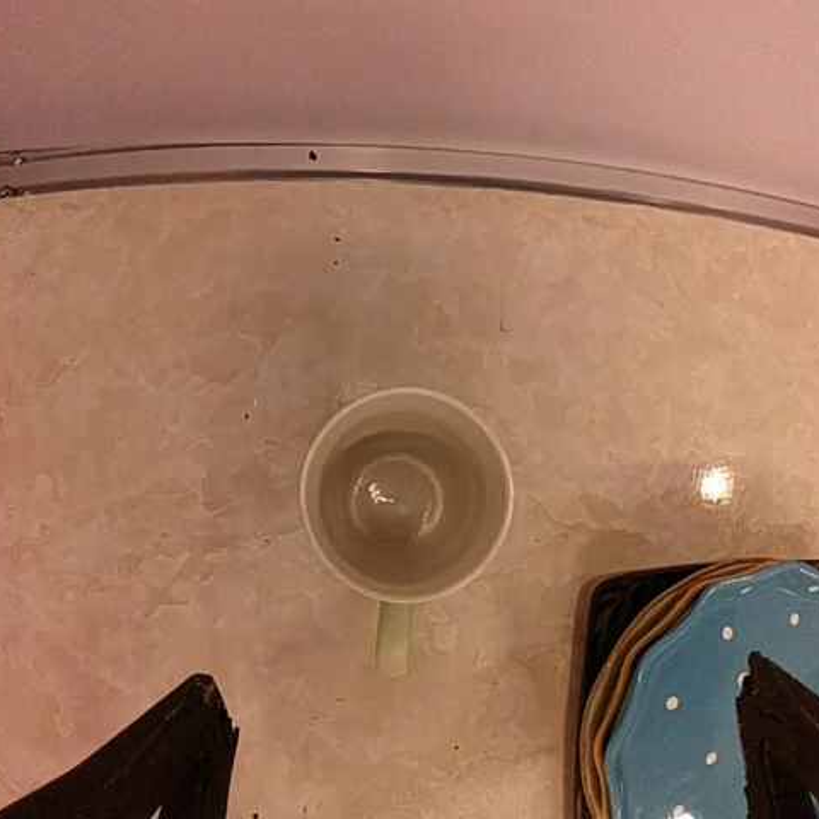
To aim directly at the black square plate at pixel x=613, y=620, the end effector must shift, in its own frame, down.
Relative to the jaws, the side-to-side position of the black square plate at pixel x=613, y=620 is 7 cm right.
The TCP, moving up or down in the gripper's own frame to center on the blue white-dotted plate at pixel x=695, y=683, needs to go 16 cm down.
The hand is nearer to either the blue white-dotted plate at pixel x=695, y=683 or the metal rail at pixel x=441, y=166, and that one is the blue white-dotted plate.
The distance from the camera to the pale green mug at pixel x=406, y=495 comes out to 32 cm.
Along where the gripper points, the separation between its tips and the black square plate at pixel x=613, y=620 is 16 cm.
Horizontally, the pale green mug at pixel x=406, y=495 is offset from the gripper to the left.
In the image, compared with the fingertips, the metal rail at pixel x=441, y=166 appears higher.
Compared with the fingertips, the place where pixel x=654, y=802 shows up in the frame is lower.
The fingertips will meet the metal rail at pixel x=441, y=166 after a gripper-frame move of 2 cm left, 7 cm up and 34 cm forward.
